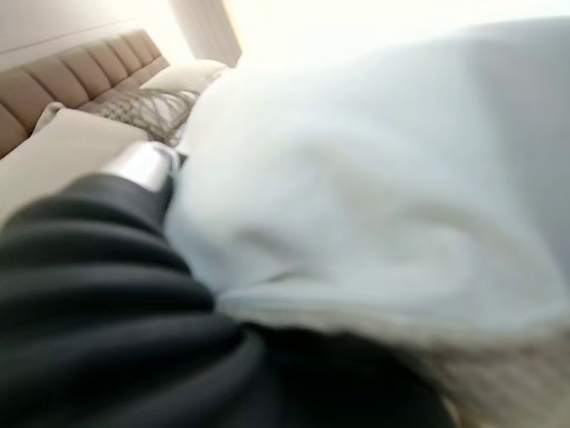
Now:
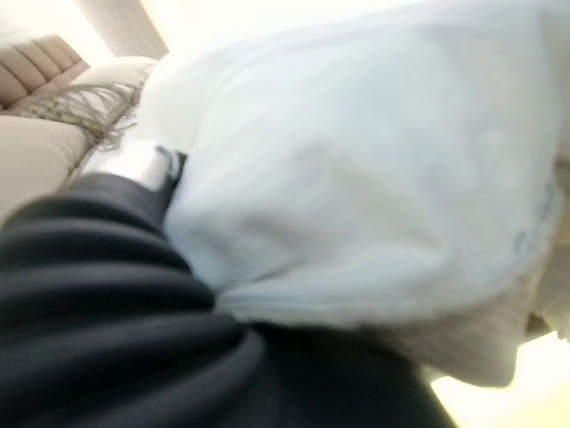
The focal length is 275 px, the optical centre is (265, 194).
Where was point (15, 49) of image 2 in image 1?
[105, 43]
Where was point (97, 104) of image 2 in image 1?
[164, 112]
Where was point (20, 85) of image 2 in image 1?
[105, 77]
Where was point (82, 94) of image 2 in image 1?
[153, 100]
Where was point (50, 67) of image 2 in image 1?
[133, 61]
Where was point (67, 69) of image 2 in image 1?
[148, 64]
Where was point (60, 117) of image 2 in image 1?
[132, 120]
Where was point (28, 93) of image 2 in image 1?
[111, 86]
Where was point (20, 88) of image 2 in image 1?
[105, 81]
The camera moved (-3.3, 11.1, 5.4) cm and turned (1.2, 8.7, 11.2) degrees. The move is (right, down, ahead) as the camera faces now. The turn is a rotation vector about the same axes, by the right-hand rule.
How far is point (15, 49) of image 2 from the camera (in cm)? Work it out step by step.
Match in image 1: (105, 43)
Lens distortion: too large to triangulate
Estimated depth ≈ 135.2 cm
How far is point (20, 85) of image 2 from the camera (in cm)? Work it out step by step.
Match in image 1: (105, 77)
Lens distortion: too large to triangulate
Estimated depth ≈ 126.8 cm
